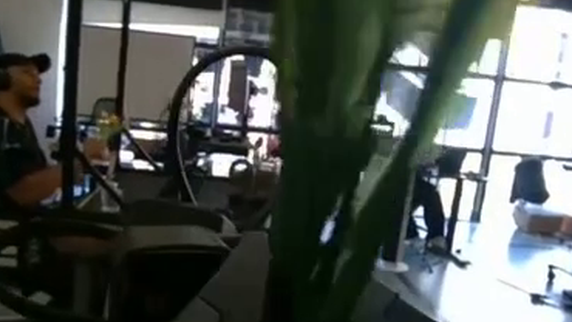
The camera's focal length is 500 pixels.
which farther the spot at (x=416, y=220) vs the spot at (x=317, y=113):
spot at (x=416, y=220)
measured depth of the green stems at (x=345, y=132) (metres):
0.07
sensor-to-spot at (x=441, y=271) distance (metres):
3.91
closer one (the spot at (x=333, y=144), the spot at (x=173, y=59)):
spot at (x=333, y=144)
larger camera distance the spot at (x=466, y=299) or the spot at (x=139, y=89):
spot at (x=139, y=89)
